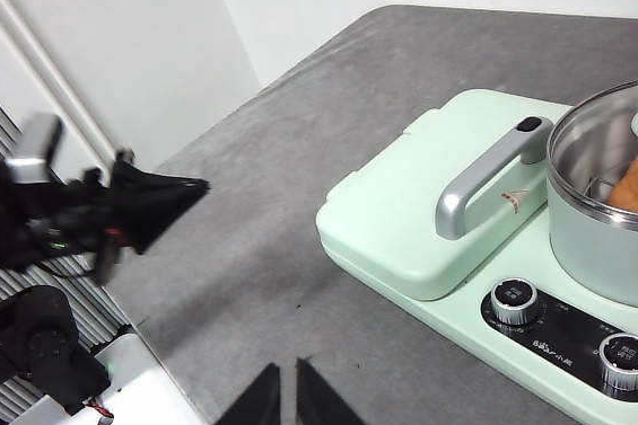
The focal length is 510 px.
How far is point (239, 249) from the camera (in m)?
0.671
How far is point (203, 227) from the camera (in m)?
0.737
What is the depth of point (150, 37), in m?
1.403
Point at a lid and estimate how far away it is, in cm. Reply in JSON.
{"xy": [375, 220], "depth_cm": 48.5}
